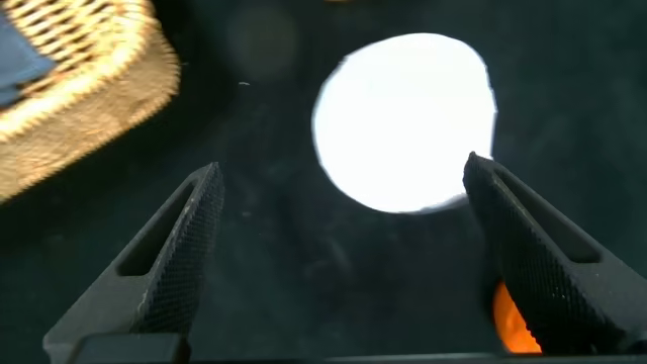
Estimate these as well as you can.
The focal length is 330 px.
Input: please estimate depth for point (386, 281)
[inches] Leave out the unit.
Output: 8.1
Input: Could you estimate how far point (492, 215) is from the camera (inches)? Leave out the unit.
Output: 3.8
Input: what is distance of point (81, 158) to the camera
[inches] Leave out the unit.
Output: 6.7
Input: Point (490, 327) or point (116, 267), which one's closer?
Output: point (116, 267)
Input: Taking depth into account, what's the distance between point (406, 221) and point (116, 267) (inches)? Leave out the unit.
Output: 6.6
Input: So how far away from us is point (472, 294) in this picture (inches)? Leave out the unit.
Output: 8.7
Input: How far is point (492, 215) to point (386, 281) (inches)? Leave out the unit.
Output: 4.7
